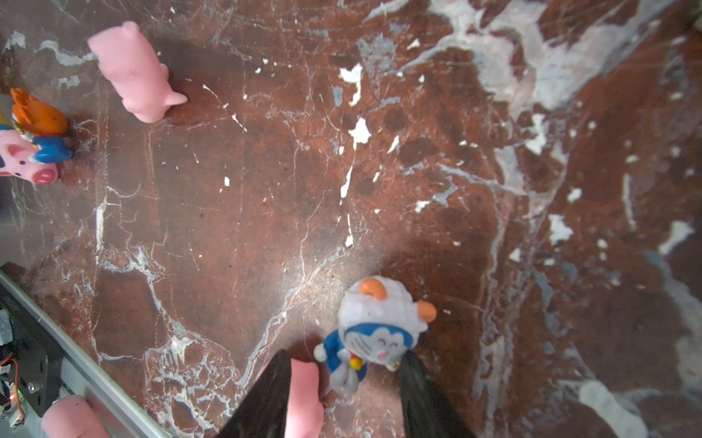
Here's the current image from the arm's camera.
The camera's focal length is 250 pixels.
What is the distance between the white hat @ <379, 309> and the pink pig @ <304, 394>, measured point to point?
6 cm
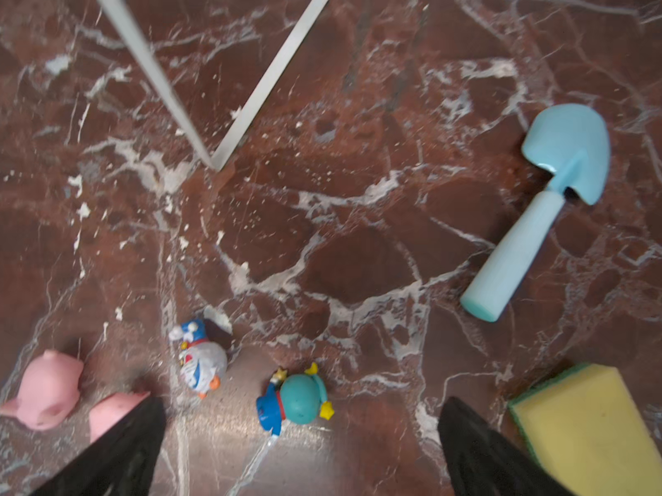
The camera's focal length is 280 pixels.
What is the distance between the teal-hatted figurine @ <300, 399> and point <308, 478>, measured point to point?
6 cm
